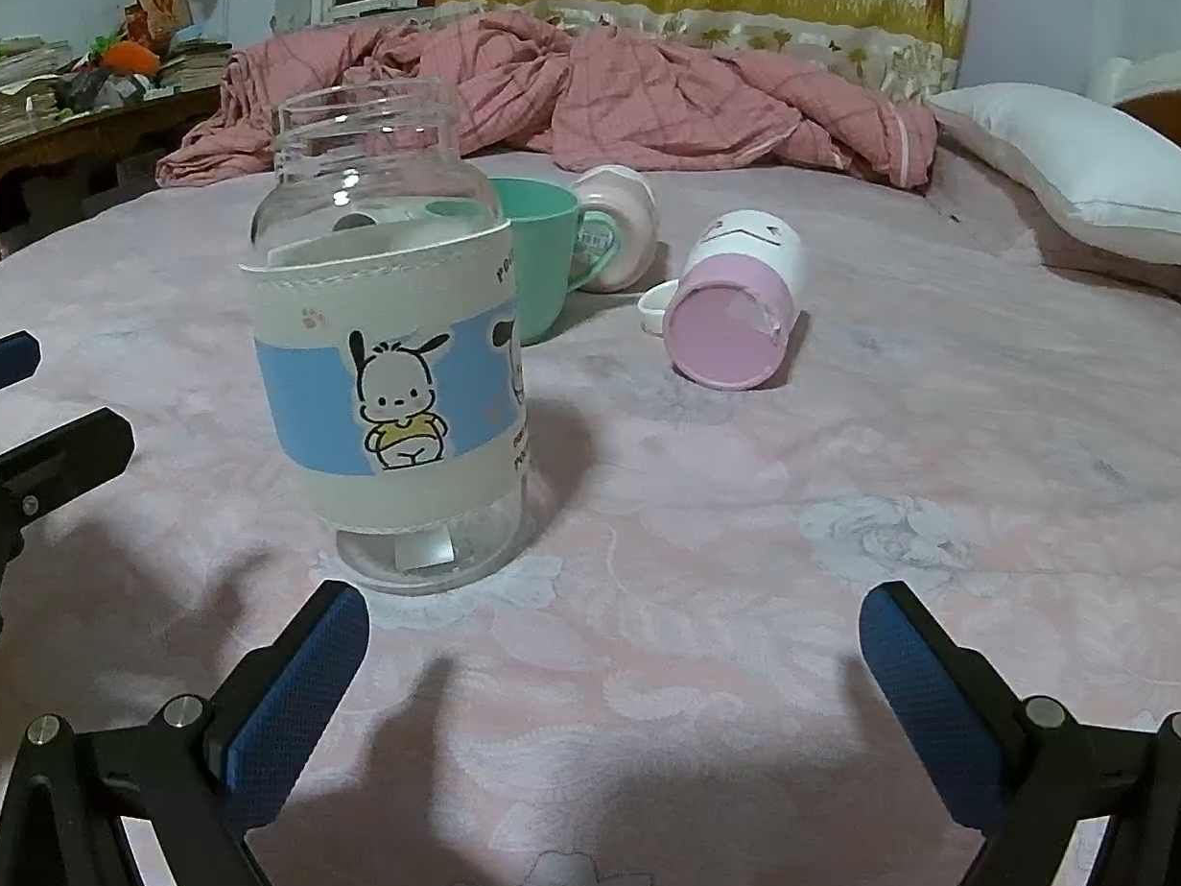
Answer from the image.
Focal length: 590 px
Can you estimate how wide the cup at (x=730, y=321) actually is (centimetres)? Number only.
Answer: 6.2
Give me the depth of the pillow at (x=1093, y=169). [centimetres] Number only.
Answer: 49.2
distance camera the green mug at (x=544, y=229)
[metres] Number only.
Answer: 0.307
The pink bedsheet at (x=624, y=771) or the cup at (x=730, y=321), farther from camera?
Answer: cup
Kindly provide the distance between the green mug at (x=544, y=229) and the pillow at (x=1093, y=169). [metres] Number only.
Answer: 0.674
